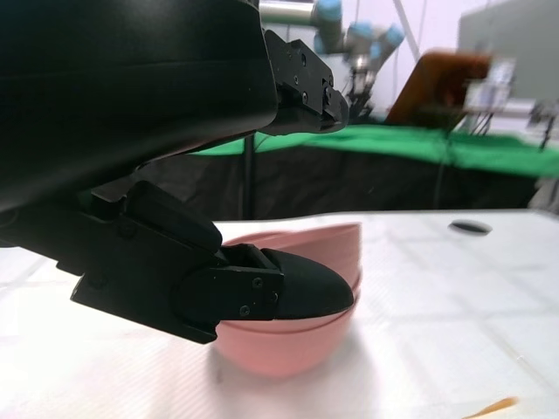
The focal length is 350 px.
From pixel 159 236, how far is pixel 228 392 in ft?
0.586

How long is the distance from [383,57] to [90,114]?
4.635 feet

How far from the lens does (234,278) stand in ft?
0.329

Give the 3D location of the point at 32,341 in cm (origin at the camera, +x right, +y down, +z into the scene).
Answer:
(-19.3, 10.2, 26.3)

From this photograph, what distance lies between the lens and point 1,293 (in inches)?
12.53

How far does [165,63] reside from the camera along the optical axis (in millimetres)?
62

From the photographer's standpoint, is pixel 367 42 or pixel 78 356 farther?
pixel 367 42

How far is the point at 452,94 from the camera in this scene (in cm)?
96.9

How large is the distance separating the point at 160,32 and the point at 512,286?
1.424 ft

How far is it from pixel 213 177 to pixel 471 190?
613 mm

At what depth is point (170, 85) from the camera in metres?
0.063

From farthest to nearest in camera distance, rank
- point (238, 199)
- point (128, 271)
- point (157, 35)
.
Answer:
point (238, 199) > point (128, 271) > point (157, 35)

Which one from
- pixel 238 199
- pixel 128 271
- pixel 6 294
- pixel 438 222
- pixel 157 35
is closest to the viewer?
pixel 157 35

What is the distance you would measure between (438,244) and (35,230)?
0.498 metres

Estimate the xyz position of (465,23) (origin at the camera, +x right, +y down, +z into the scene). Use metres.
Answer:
(0.750, -0.774, 1.419)

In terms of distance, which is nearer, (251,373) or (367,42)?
(251,373)

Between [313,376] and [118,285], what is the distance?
7.66 inches

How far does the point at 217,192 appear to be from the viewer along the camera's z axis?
0.777 metres

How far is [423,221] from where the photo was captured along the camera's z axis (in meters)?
0.586

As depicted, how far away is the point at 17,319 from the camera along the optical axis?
285mm

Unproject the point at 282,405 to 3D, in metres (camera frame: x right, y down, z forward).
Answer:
(-0.001, 0.124, 0.216)

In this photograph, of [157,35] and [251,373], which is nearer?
[157,35]

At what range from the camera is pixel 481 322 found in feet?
1.027
